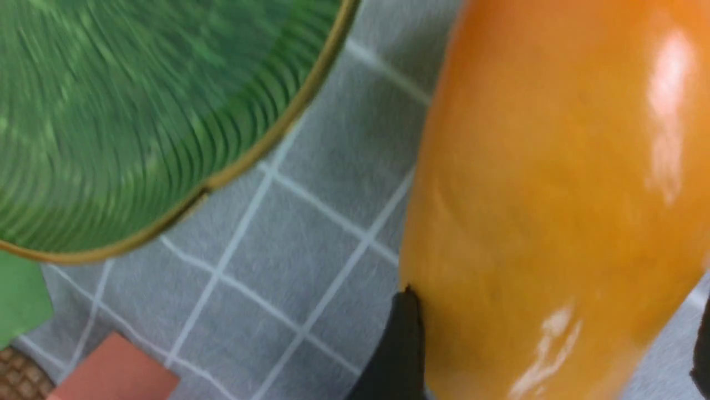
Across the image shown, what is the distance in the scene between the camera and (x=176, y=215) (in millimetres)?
140

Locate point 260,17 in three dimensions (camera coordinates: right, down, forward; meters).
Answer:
(-0.030, -0.055, 0.145)

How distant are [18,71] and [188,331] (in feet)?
0.37

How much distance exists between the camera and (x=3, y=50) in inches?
6.88

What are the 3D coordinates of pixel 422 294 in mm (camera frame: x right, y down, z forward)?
(13, 19, 112)

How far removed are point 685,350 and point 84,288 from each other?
0.22 metres

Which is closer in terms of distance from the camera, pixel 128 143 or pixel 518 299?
pixel 518 299

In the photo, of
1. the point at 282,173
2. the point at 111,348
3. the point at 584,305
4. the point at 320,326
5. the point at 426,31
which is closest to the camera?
the point at 584,305

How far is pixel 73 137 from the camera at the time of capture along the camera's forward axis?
17.7 centimetres

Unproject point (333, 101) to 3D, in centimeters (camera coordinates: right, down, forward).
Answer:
(-1.0, -3.3, 15.3)

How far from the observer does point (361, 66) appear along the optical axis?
146mm

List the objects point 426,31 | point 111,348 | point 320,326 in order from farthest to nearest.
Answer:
point 111,348
point 320,326
point 426,31

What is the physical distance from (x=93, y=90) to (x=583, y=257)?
0.16 metres

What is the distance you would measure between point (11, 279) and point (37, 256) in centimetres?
6.4

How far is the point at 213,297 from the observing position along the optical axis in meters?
0.20

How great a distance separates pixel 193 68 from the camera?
0.16m

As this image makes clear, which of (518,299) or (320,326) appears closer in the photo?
(518,299)

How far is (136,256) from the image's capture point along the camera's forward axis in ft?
0.65

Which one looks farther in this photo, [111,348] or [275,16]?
[111,348]

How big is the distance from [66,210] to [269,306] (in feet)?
0.25

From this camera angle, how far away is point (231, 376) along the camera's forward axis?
0.684 feet

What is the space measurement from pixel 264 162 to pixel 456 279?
0.283 ft

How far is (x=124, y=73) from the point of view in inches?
6.55
